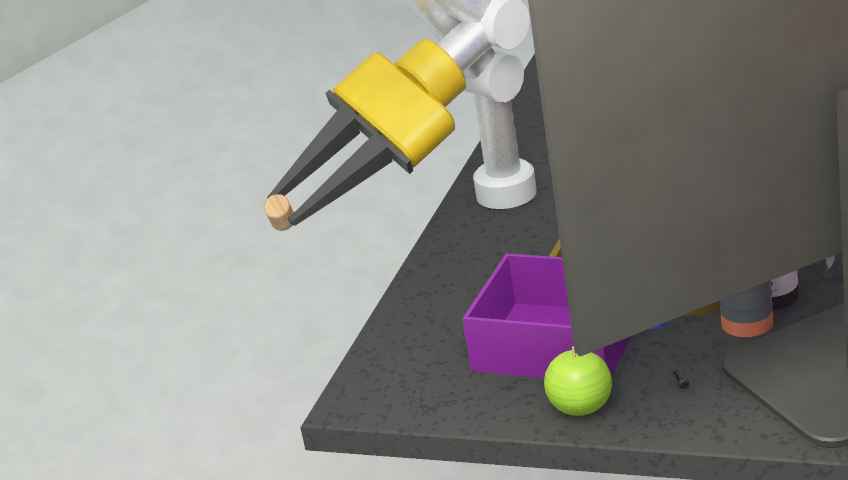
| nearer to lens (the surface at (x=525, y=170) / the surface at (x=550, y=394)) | The surface at (x=550, y=394). |
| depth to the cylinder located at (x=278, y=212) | 164 cm. |
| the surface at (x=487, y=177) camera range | 184 cm. |
